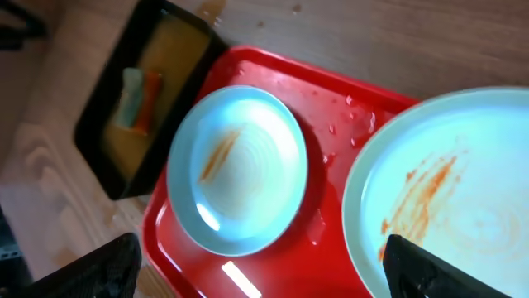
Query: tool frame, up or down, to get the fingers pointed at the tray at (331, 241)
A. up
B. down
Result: B
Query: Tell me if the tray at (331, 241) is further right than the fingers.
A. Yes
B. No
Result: A
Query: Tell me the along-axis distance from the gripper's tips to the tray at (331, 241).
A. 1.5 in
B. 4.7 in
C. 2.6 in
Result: B
